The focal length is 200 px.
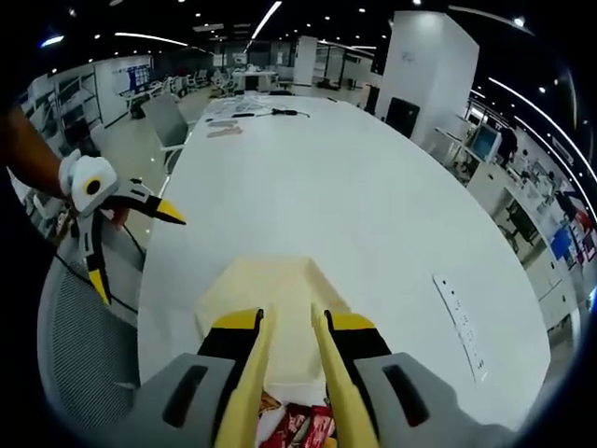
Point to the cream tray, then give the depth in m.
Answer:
[243,289], 0.297 m

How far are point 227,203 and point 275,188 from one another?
0.421ft

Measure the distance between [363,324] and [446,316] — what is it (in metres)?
0.361

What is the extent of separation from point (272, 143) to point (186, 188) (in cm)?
36.0

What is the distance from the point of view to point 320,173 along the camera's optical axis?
56.3 centimetres

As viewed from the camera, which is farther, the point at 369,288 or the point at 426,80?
the point at 426,80

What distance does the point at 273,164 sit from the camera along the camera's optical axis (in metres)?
0.572

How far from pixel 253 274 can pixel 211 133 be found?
699mm

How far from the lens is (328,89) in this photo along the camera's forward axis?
16.879 feet

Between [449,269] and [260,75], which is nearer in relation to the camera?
[449,269]

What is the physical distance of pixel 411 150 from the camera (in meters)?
0.848

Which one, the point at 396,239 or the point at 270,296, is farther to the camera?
the point at 396,239

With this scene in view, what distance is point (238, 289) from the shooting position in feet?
0.966

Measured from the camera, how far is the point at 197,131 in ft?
2.467

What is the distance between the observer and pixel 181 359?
0.168ft

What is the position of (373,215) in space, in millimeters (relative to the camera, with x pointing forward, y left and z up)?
(460, -192, 24)

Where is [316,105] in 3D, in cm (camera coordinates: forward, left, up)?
(121.5, -15.0, 84.5)

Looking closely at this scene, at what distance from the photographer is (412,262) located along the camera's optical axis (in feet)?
1.211
